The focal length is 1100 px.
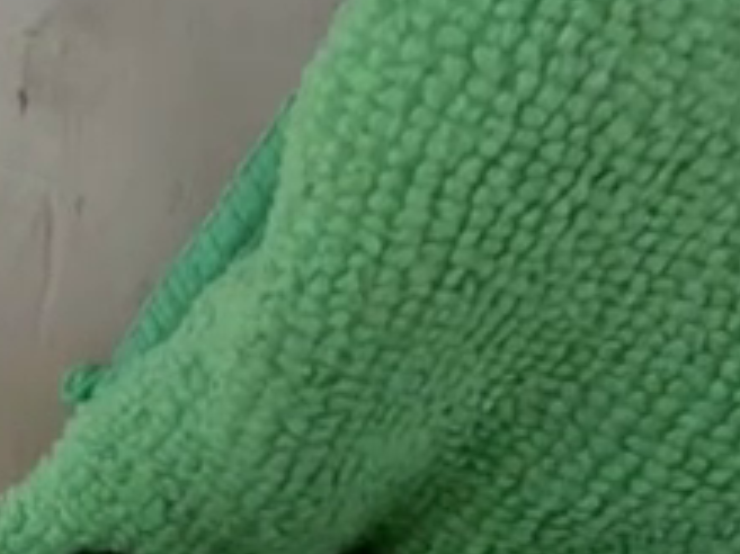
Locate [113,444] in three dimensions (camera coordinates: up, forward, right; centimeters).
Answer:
(-1.4, 9.0, -2.2)

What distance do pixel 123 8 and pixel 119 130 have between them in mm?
11

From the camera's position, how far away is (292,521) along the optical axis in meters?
0.089

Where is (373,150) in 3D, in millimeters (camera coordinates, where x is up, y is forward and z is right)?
(9, 83, 0)

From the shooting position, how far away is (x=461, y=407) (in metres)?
0.090

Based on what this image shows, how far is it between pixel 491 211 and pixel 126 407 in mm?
33

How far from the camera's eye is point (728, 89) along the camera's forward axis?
0.087m

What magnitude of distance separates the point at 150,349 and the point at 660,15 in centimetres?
4.6

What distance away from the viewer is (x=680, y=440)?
0.091 meters

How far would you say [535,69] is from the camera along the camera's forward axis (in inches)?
3.29

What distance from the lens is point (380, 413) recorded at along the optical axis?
3.46 inches

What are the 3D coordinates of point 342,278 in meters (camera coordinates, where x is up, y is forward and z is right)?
(0.000, 0.084, -0.002)

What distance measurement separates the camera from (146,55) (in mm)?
102

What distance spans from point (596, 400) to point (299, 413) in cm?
2.3

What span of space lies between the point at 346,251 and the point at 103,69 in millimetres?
34

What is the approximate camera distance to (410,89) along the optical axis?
8.3 cm

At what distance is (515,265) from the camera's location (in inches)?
3.43

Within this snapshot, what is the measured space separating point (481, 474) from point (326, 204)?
2.6 cm
